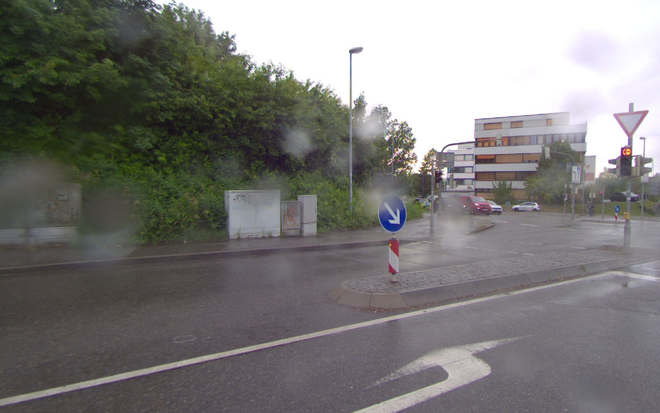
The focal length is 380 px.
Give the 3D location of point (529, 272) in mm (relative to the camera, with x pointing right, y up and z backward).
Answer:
(3737, -1195, -7087)

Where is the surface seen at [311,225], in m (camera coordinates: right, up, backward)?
(-0.70, -0.66, -14.54)

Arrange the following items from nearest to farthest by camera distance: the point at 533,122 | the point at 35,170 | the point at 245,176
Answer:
the point at 35,170 < the point at 245,176 < the point at 533,122

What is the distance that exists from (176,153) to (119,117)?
7.03 feet

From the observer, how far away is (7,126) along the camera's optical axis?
11884 millimetres

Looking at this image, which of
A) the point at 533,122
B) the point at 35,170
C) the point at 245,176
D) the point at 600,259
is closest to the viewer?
the point at 600,259

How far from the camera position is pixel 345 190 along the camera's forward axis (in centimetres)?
1939

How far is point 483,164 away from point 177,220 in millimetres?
71413

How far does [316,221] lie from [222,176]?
4091 millimetres

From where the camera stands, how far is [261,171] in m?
16.8

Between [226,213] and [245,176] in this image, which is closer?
[226,213]

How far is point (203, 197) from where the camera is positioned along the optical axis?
12.6 meters

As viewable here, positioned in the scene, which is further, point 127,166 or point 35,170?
point 127,166

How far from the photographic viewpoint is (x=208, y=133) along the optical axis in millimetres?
15359

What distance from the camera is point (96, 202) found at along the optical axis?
1106 cm

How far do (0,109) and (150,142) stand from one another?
4093 mm

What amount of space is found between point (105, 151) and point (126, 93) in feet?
6.61

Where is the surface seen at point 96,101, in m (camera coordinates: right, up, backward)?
(-7.64, 3.29, -12.88)

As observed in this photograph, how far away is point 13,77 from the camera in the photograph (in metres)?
10.5

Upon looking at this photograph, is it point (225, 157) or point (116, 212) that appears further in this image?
point (225, 157)

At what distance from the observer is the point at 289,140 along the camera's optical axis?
17.4 metres

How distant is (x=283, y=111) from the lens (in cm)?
1602

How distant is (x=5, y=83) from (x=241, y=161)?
785cm
